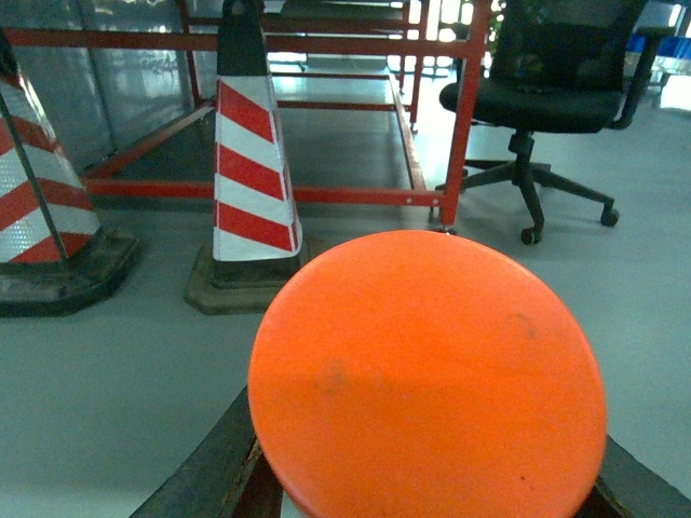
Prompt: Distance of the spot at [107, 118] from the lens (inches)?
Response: The depth is 68.6 inches.

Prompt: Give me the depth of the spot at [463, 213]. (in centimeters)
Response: Depth: 158.8 centimeters.

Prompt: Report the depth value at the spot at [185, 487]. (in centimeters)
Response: It's roughly 6.2 centimeters from the lens.

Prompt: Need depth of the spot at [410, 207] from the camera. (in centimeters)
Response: About 161.5 centimeters from the camera.

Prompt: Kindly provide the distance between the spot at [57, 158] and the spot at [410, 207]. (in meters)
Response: Roughly 1.088 meters.

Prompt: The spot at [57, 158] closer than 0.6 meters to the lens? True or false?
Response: False.

